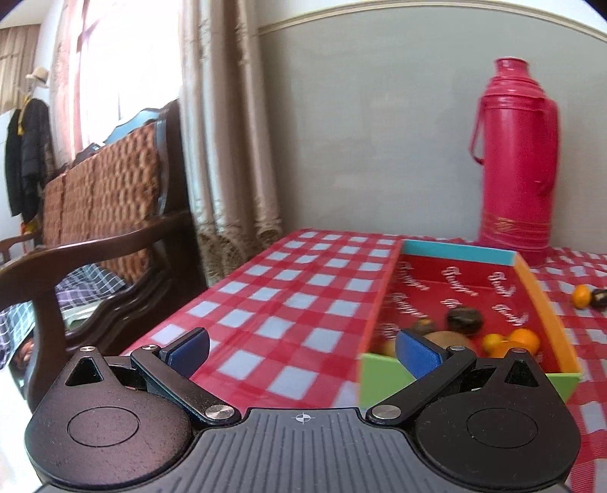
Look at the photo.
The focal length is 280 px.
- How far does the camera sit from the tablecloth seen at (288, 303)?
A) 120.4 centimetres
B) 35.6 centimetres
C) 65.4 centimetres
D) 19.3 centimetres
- B
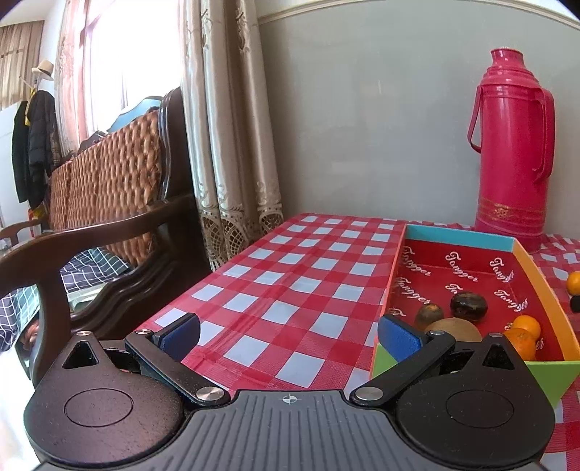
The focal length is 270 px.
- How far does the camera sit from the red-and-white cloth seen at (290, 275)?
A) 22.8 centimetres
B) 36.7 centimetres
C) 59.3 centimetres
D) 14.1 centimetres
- B
